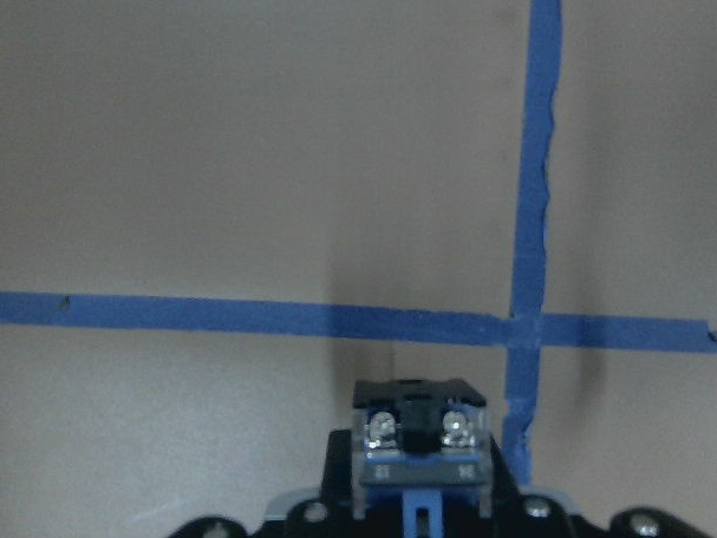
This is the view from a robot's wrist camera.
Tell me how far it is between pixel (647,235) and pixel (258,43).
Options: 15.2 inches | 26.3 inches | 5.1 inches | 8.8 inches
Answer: 5.1 inches
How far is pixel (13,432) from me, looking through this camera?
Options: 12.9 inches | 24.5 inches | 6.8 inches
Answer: 6.8 inches
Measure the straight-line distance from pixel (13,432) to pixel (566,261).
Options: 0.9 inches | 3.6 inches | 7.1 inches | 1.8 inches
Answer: 7.1 inches
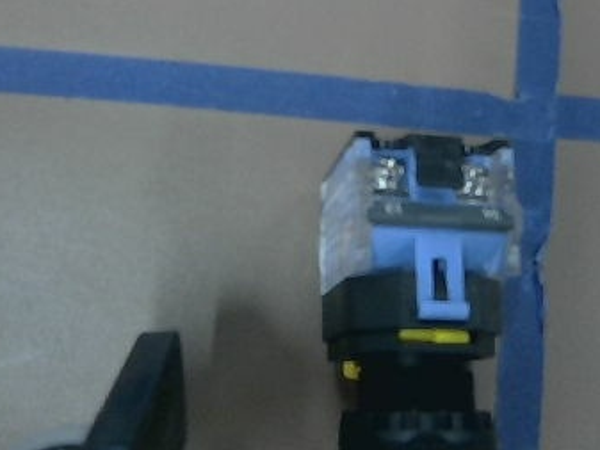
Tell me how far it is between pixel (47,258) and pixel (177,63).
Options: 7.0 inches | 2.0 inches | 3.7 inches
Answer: 2.0 inches
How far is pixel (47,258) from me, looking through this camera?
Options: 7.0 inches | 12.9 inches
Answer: 7.0 inches
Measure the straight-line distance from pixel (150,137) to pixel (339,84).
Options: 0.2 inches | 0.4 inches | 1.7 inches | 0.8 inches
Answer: 1.7 inches
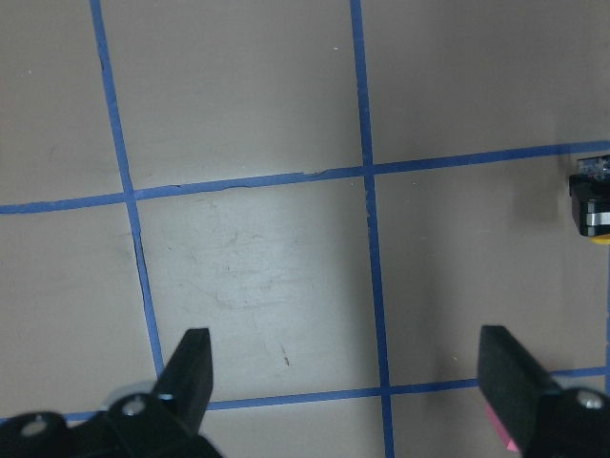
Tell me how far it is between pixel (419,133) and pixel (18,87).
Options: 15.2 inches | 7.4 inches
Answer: 15.2 inches
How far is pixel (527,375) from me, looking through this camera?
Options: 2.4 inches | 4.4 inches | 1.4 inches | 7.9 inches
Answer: 4.4 inches
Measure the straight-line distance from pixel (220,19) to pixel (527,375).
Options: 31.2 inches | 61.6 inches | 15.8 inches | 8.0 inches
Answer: 15.8 inches
